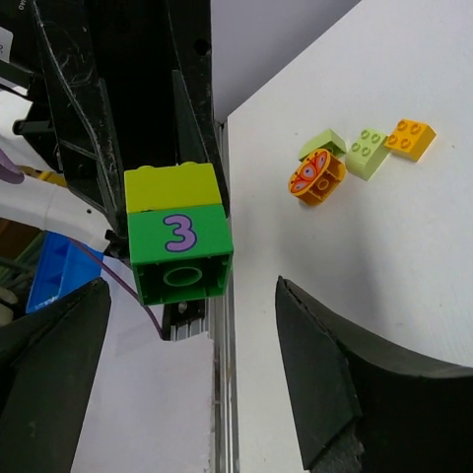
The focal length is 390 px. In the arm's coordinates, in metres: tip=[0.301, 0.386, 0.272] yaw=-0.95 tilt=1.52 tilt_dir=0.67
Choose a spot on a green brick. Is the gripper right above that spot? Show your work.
Green brick: pixel (174, 270)
Where the gripper would land: (444, 395)
Gap right in the picture ≈ 0.014 m (as if seen from straight overhead; perspective puts the point's pixel left of the landing spot)
Gap up in the picture ≈ -0.008 m (as if seen from straight overhead; perspective puts the point's pixel above the landing spot)
Picture right, in the arm's axes = (cos(yaw), sin(yaw)) = (cos(-0.95), sin(-0.95)) = (0.582, -0.813)
Picture up, in the arm's axes = (-sin(yaw), cos(yaw)) = (0.813, 0.582)
Move = gap right × picture right + gap up × picture up = 0.014 × (0.582, -0.813) + (-0.008) × (0.813, 0.582) = (0.002, -0.016) m
Target = tip + move = (0.301, 0.386) + (0.002, -0.016) = (0.303, 0.370) m
Distance to move = √(0.002² + (-0.016)²) = 0.016 m
Lined up (within 0.02 m)? 0.016 < 0.02, so yes
